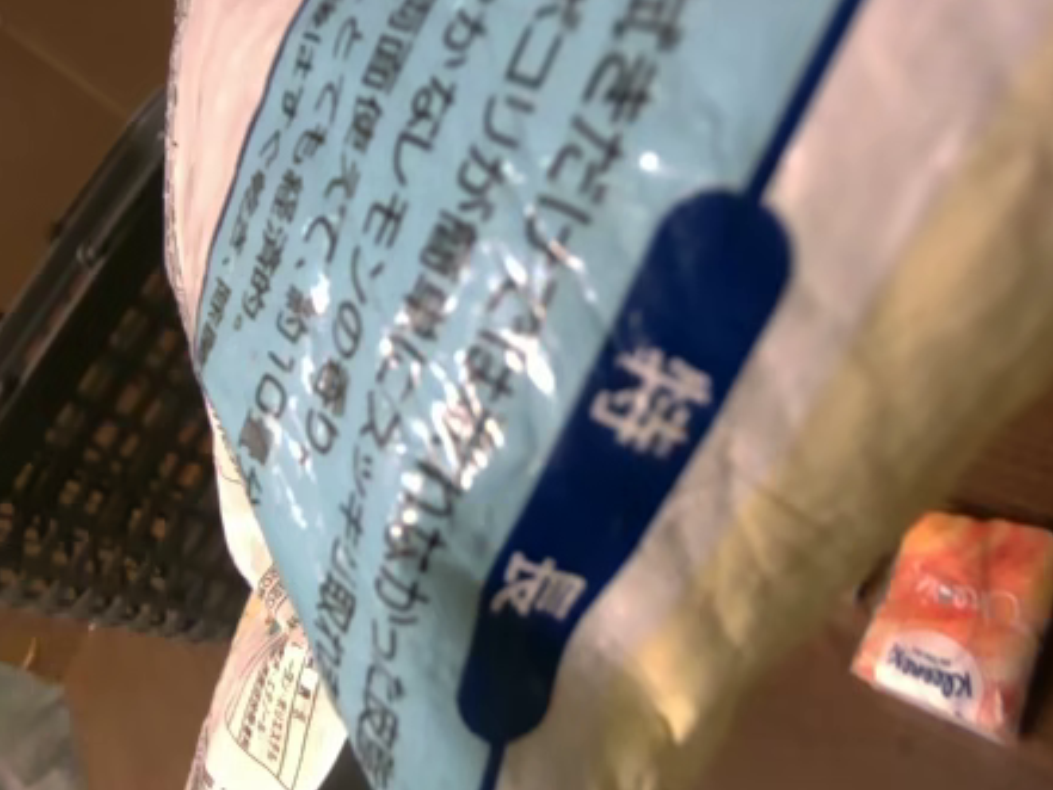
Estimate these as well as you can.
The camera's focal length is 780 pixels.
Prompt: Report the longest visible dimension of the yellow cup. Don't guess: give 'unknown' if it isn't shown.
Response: unknown

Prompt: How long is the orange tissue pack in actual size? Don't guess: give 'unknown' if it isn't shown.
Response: 7.5 cm end to end.

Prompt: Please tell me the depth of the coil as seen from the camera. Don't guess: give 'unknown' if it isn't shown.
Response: unknown

